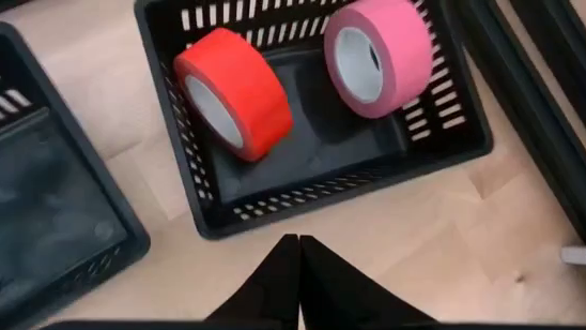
Input: For the orange tape roll near [226, 76] to end up at the pink tape roll near [379, 43], does it shift right or left?
A) left B) right
Output: B)
Input: Is the width of the orange tape roll near [226, 76] greater than 3in?
A) Yes B) No
Output: B)
